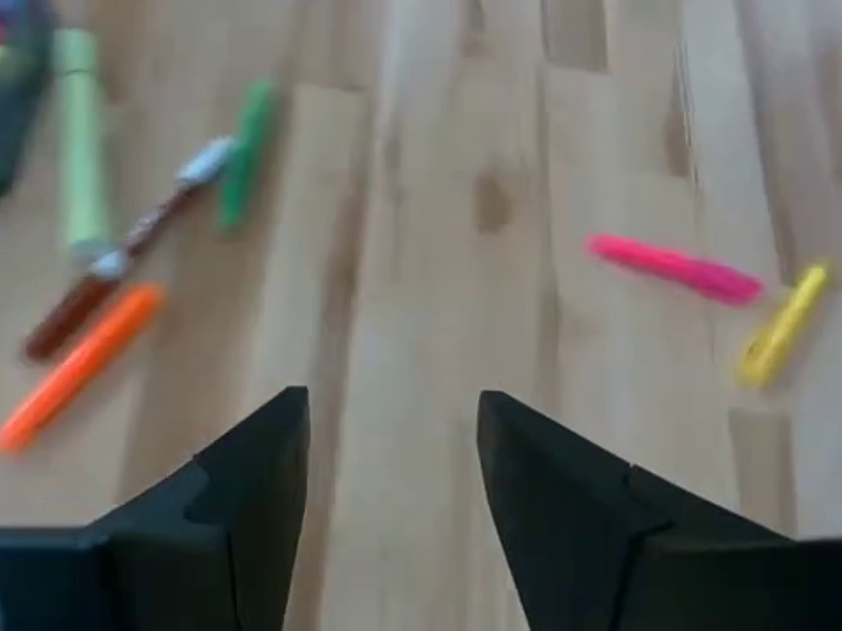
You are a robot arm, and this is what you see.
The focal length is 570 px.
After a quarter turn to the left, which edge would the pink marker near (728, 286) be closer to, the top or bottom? top
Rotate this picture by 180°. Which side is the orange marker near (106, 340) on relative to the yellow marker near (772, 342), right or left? right
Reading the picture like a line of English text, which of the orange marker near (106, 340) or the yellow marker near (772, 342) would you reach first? the orange marker
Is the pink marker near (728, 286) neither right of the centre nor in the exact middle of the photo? no
